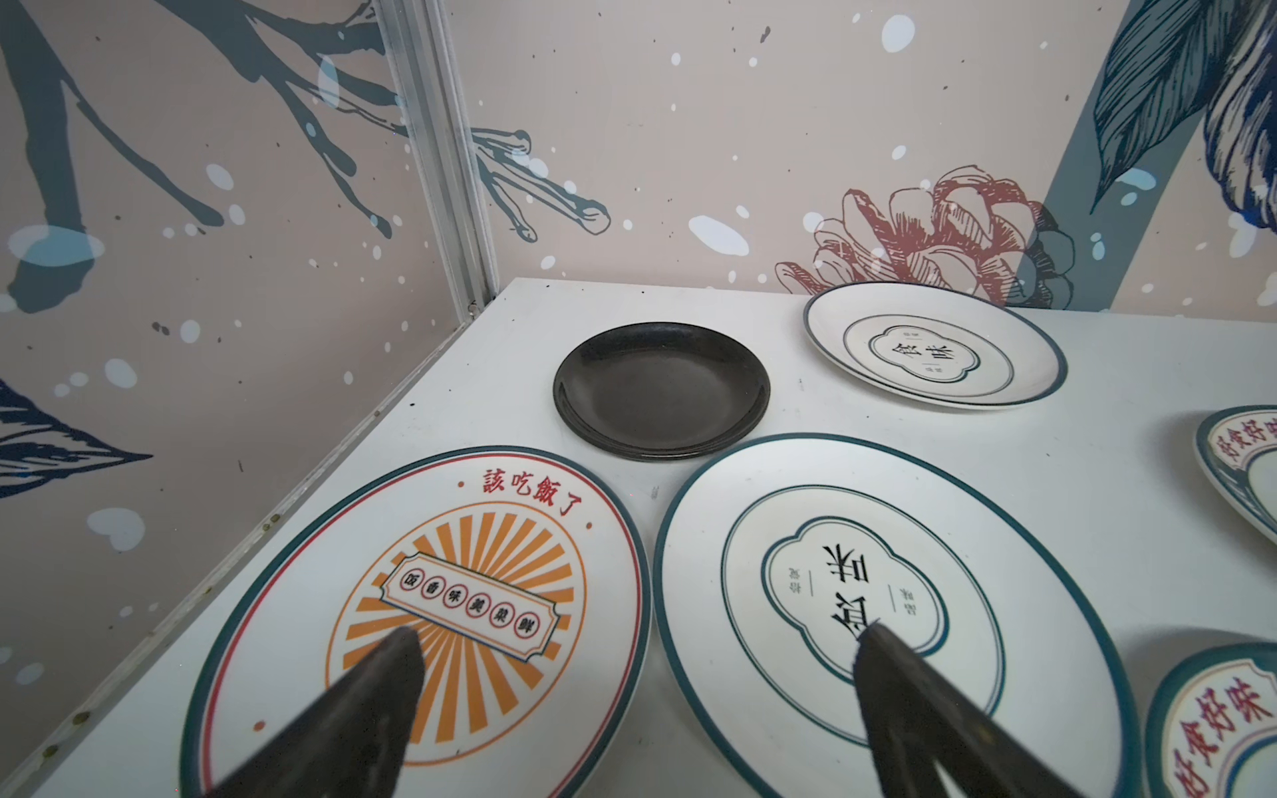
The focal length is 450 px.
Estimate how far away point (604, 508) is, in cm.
23.5
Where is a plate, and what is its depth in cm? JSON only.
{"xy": [476, 546], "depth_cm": 23.0}
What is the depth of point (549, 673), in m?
0.183
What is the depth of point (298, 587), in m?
0.208
